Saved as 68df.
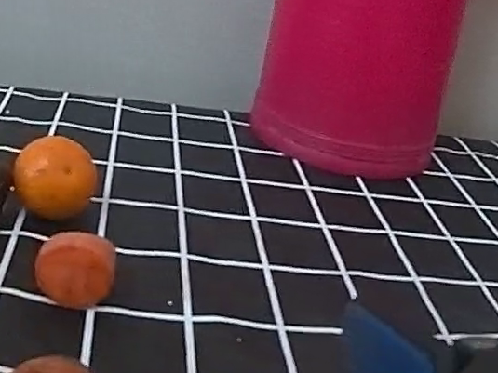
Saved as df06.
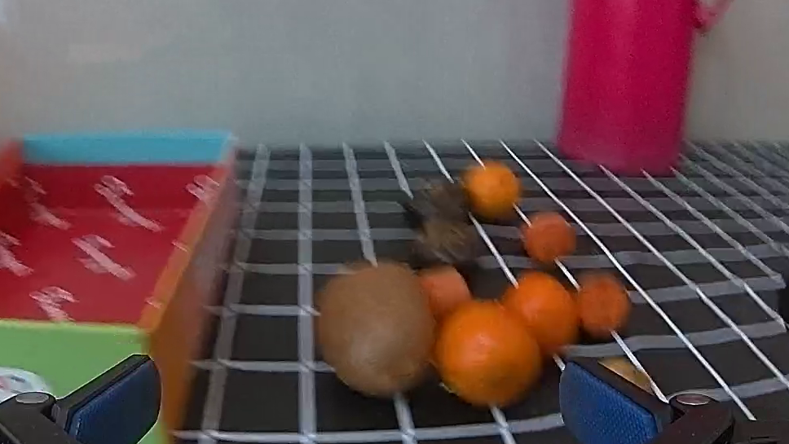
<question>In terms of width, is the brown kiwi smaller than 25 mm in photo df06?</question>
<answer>No.</answer>
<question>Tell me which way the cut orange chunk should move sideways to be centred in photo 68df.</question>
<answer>Right.</answer>
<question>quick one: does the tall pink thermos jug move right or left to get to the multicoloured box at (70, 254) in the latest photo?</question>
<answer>Left.</answer>
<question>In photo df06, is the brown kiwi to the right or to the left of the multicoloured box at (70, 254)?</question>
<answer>Right.</answer>
